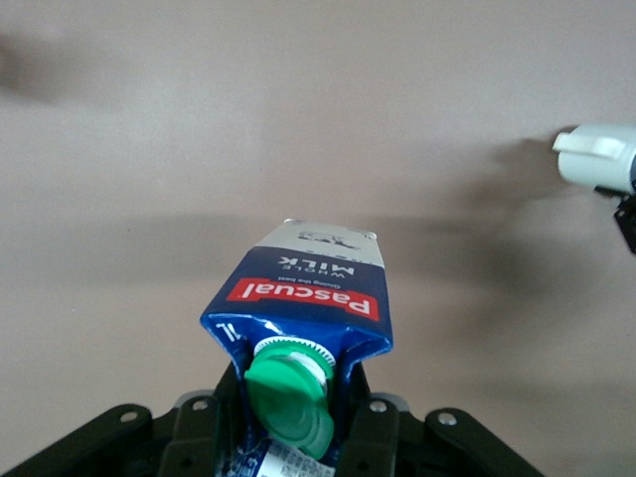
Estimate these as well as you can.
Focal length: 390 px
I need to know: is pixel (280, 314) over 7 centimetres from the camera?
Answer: Yes
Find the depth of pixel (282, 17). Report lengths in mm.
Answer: 481 millimetres
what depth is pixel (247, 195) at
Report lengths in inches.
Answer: 20.9 inches
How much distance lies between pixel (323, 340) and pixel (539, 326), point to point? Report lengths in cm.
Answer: 56.1 centimetres
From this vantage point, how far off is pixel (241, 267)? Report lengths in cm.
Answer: 15.6 centimetres
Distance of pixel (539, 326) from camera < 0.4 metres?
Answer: No
